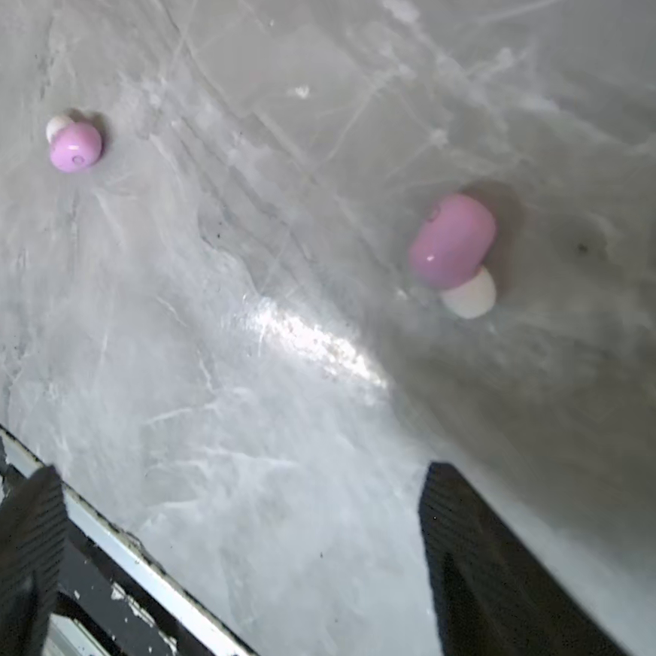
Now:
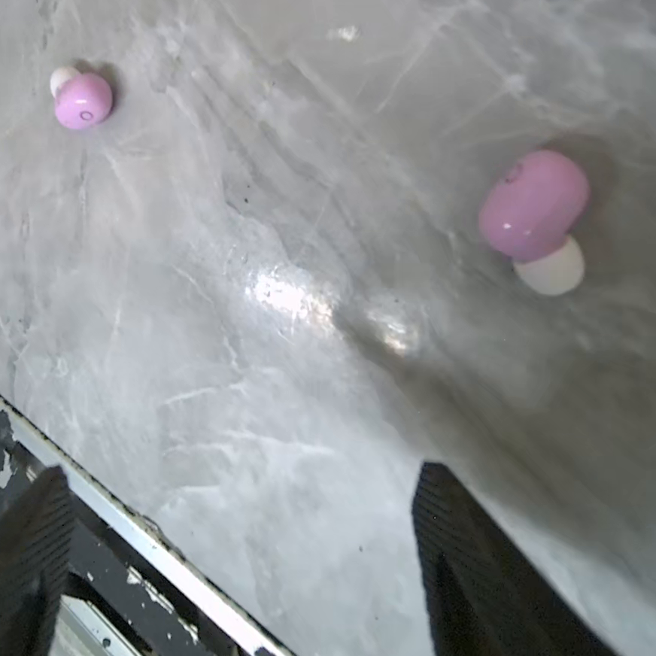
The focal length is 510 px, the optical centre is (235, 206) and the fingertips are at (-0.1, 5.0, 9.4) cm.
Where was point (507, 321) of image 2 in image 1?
[438, 341]
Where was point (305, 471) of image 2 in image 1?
[272, 483]
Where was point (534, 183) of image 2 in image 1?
[450, 222]
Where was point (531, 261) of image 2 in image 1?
[452, 289]
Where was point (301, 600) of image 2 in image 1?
[270, 607]
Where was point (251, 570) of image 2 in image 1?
[225, 580]
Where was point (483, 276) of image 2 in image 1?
[417, 302]
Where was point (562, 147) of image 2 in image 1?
[475, 191]
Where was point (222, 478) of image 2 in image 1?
[198, 492]
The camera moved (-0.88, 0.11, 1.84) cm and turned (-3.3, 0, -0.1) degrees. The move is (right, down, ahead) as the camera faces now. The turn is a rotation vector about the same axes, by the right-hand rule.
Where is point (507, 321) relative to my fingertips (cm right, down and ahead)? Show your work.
In image 1: (438, 341)
Lens distortion: small
Corrected for the turn = (438, 341) rotated by (3.3, 0, 0.1) degrees = (435, 310)
Parallax in x = 435 − 507 = -72 px
Pixels from centre = 435 − 235 = 200 px
Depth = (focal length × move right − pixels from centre × move ahead) / parallax = (510 × (-0.88) − 200 × 1.84) / (-72) = (-448.8 − 368) / (-72) = -816.8 / (-72) = 11.3 cm
Right of the camera ≈ 6.0 cm
Down from the camera ≈ 2.4 cm
Offset = (right, down, depth) − fingertips = (6.0, 2.4, 11.3) − (-0.1, 5.0, 9.4) = (6.1, -2.6, 1.9) cm
If I closed now, would that point be between the fingertips? no
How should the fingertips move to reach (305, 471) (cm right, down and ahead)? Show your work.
In image 1: (272, 483)
Lens distortion: small
Corrected for the turn = (272, 483) rotated by (3.3, 0, 0.1) degrees = (270, 446)
Parallax in x = 270 − 305 = -35 px
Pixels from centre = 270 − 235 = 35 px
Depth = (focal length × move right − pixels from centre × move ahead) / parallax = (510 × (-0.88) − 35 × 1.84) / (-35) = (-448.8 − 64.4) / (-35) = -513.2 / (-35) = 14.7 cm
Right of the camera ≈ 2.0 cm
Down from the camera ≈ 7.2 cm
Offset = (right, down, depth) − fingertips = (2.0, 7.2, 14.7) − (-0.1, 5.0, 9.4) = (2.1, 2.2, 5.3) cm
If I closed now, would that point be between the fingertips? no
